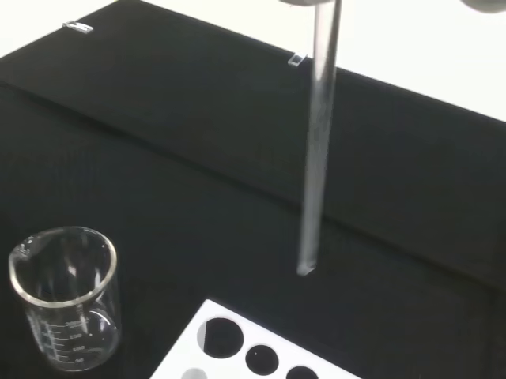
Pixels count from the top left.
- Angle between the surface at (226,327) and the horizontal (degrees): 14°
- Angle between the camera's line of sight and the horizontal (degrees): 43°
